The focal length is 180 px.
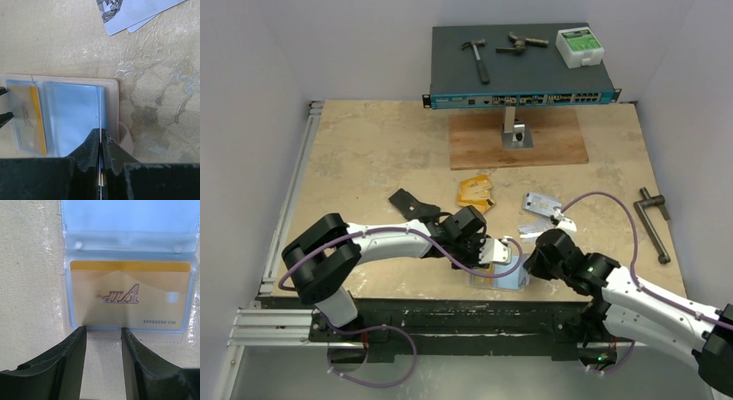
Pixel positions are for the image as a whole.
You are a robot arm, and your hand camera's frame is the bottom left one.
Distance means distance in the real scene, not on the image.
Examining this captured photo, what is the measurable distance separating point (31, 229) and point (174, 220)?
107 mm

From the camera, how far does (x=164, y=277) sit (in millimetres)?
126

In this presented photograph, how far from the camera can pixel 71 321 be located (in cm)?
15.5

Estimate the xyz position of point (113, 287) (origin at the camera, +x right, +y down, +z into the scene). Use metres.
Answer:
(0.011, -0.009, 0.134)

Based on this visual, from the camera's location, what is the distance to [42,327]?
16.6 centimetres

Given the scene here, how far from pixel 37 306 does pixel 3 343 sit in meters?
0.056

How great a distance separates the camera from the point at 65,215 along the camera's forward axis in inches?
5.27

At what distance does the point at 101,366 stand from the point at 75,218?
12.9 centimetres

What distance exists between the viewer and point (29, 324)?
0.548ft

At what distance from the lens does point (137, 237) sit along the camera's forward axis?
0.127 metres

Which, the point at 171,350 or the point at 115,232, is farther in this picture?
the point at 171,350

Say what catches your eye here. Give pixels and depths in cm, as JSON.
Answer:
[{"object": "orange-gold credit card", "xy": [129, 293], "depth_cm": 13.4}]

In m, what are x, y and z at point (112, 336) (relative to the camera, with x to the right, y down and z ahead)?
(0.011, 0.032, 0.155)

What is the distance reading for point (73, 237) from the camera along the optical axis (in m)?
0.136

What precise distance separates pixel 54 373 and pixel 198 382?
0.170ft

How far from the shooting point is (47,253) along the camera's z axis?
14.5cm

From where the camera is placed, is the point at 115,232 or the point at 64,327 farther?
the point at 64,327

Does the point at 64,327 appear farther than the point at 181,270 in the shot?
Yes
